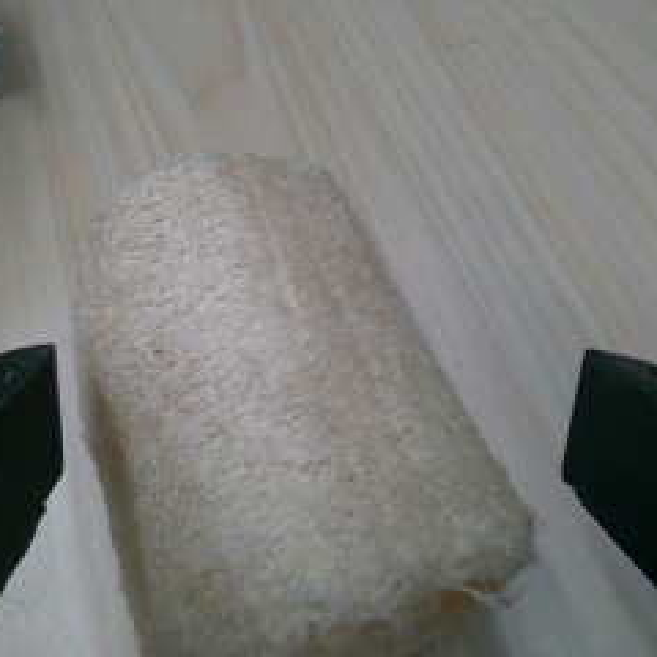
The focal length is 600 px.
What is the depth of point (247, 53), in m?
0.203
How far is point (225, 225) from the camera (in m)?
0.094
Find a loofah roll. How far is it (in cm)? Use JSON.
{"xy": [277, 411], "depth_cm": 8.1}
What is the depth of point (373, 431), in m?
0.080
